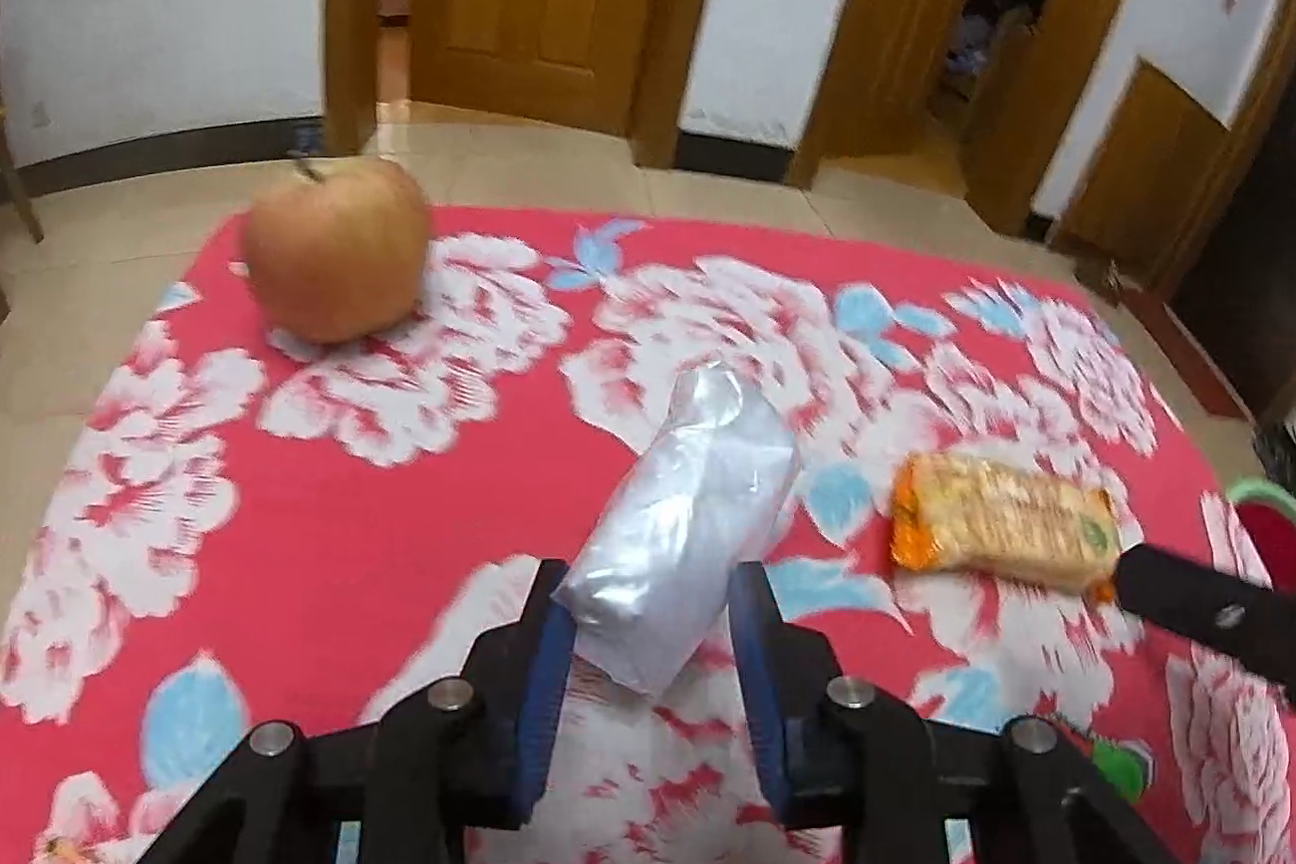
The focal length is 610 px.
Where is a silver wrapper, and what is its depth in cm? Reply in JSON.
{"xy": [687, 529], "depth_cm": 11.7}
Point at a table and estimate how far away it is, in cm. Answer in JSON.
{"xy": [348, 559], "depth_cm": 14.6}
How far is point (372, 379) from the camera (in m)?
0.19
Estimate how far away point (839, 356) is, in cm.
24.5
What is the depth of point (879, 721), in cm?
6.9
